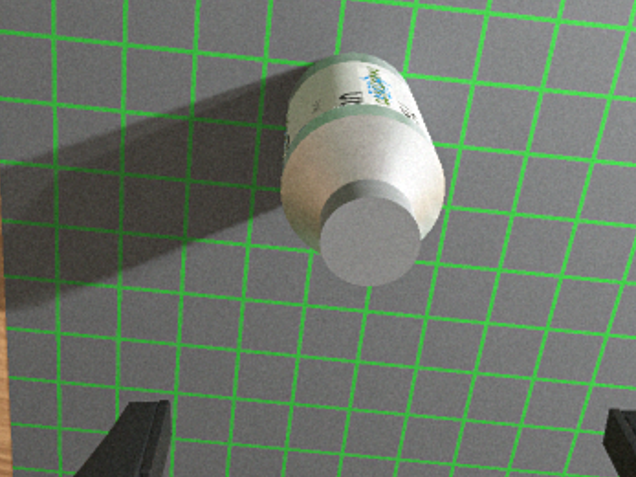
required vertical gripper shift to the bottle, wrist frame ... 2.2 cm up
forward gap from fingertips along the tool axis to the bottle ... 8.8 cm
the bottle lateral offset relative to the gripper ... 0.1 cm to the left
